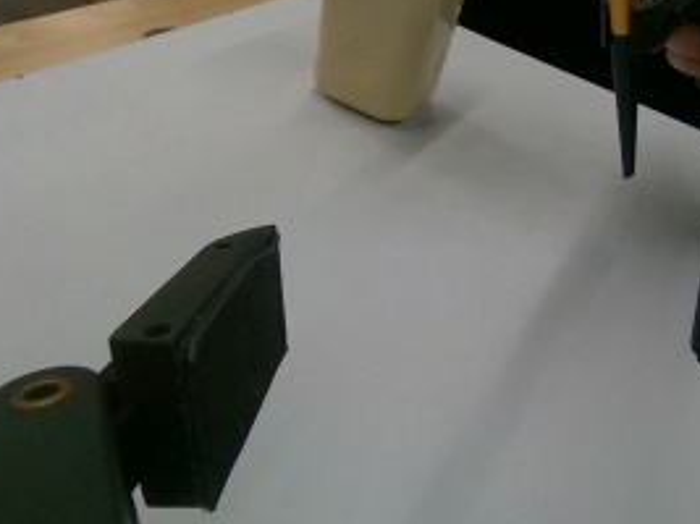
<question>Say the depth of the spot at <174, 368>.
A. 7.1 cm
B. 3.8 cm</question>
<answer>A.</answer>
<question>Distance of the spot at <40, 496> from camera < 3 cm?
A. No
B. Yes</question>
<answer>A.</answer>
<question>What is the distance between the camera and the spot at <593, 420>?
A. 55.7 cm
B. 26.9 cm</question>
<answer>B.</answer>
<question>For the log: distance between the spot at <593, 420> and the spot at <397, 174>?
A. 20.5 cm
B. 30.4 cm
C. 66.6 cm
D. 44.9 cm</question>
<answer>A.</answer>
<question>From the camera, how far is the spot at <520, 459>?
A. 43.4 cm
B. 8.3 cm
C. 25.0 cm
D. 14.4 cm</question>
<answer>C.</answer>
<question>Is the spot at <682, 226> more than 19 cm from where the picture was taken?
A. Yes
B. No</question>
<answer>A.</answer>
